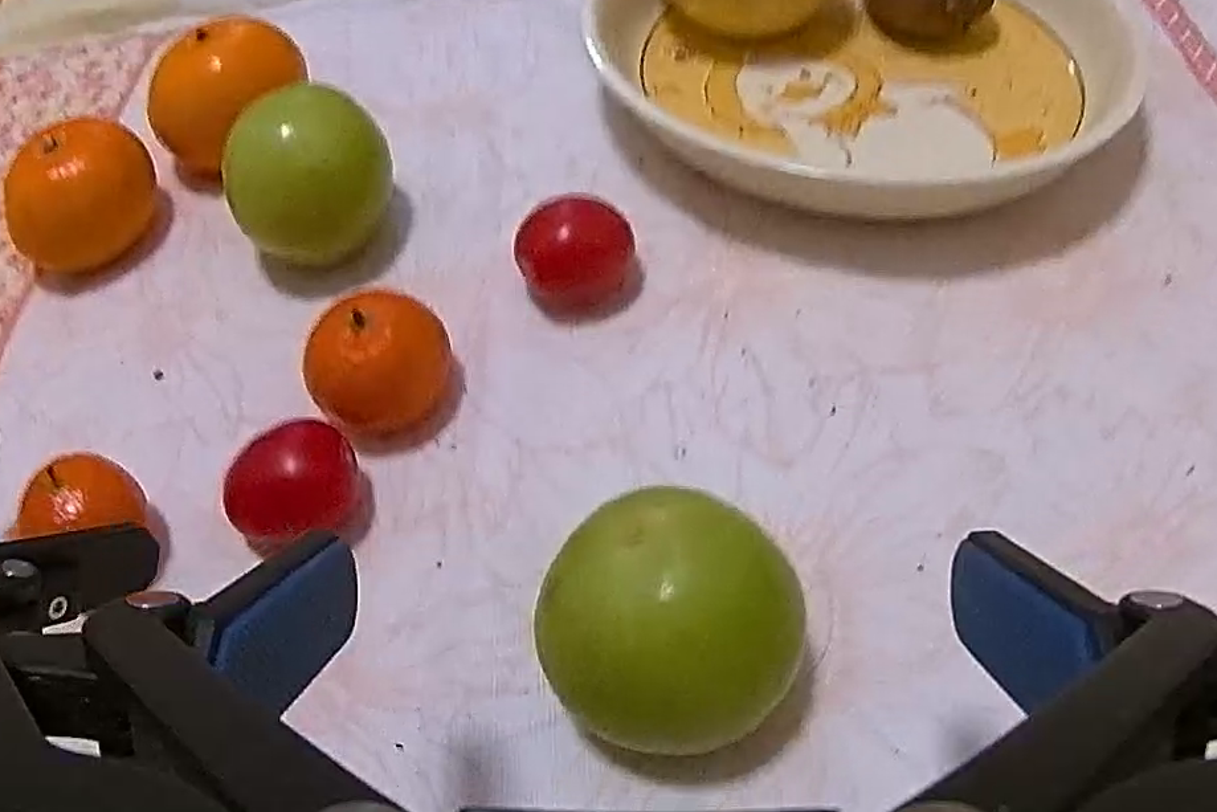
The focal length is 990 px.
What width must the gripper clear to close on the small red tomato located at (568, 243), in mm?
32 mm.

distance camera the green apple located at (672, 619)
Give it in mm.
170 mm.

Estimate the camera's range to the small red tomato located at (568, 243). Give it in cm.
26.8 cm.

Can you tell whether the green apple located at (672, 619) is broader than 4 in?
No.

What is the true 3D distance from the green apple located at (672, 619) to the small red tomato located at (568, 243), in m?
0.125 m.

